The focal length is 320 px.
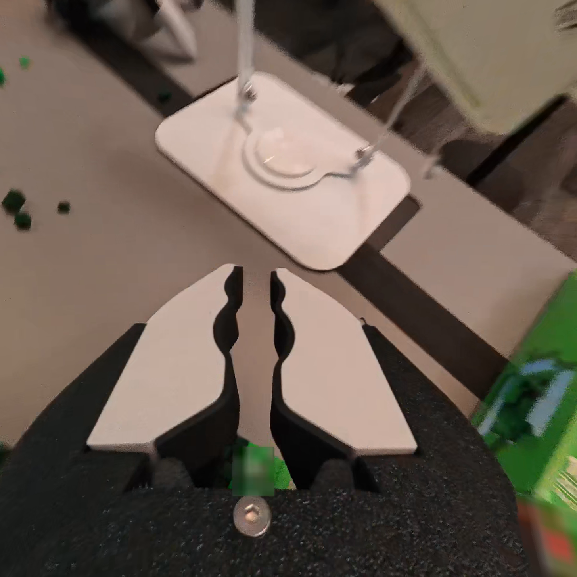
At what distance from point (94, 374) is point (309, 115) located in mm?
357

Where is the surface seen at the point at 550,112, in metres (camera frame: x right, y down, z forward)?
(0.827, -0.566, 1.134)

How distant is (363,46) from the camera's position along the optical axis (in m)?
1.712

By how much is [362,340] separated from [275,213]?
219 mm

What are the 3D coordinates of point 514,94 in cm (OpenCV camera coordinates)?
(10.6, -9.2, 16.6)

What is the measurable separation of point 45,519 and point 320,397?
0.180 ft

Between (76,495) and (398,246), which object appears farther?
(398,246)

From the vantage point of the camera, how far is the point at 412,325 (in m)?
0.279

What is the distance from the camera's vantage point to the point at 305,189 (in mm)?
312

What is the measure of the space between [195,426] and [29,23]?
50.1cm

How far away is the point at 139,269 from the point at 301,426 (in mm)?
220

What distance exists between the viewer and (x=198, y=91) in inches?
13.56

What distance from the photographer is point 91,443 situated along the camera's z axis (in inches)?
2.30

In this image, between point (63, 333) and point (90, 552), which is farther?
point (63, 333)

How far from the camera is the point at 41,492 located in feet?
0.165

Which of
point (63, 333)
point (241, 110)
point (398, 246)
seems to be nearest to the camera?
point (63, 333)

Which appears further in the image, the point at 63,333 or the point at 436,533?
the point at 63,333

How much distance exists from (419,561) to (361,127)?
39.9 centimetres

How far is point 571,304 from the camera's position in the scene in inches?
11.13

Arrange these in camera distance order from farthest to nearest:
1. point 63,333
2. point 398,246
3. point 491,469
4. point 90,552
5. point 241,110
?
point 241,110
point 398,246
point 63,333
point 491,469
point 90,552

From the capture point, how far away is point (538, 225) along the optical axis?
1.426 m

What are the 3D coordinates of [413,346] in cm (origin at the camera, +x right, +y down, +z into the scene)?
(9.8, 4.7, 27.0)

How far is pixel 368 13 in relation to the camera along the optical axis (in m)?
1.877
